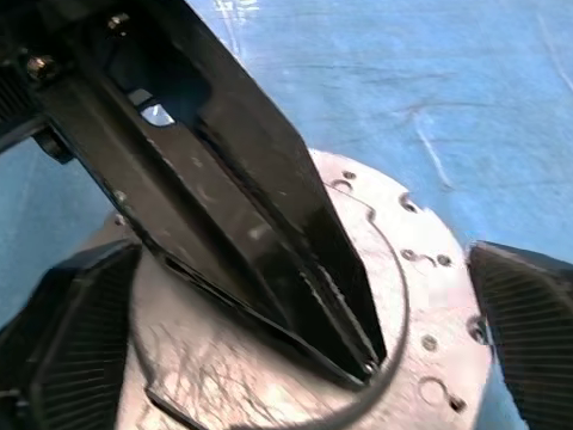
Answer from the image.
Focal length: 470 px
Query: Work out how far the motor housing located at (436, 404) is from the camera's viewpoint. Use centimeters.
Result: 8.8
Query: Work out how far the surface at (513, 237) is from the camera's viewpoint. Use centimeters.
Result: 16.2
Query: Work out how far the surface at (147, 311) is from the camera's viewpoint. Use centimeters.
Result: 8.9
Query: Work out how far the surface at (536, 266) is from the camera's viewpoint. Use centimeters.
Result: 8.3
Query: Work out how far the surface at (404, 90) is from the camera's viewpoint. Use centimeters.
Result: 20.1
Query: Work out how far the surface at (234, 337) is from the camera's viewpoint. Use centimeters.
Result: 8.7
